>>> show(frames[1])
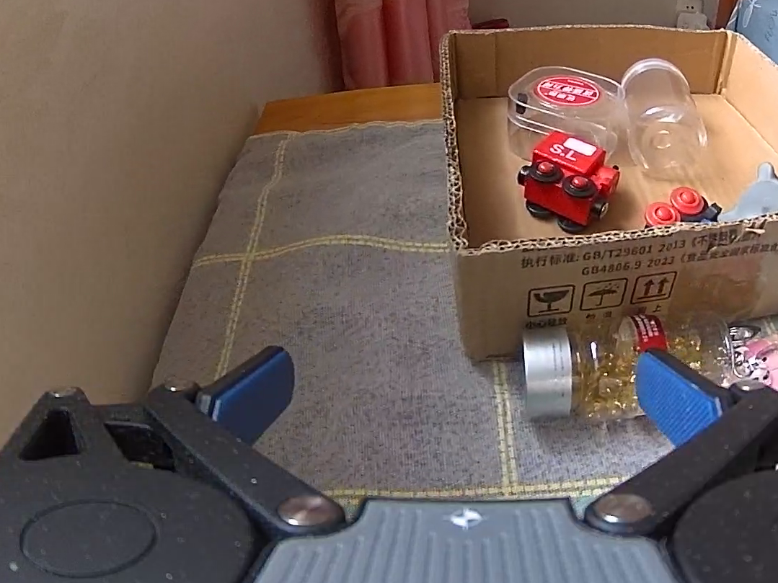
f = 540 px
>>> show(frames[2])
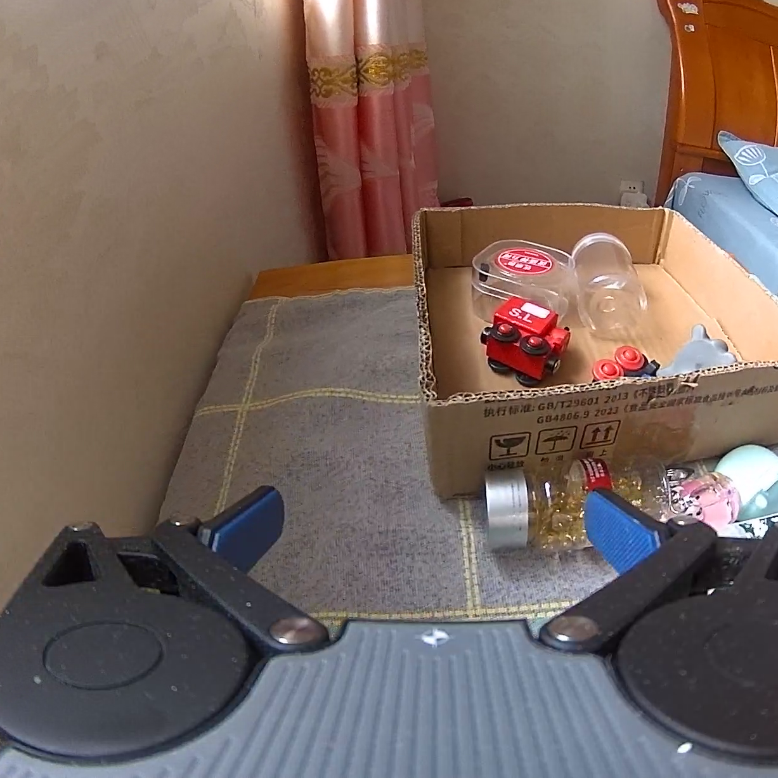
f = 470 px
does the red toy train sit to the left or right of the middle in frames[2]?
Right.

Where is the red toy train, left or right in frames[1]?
Right.

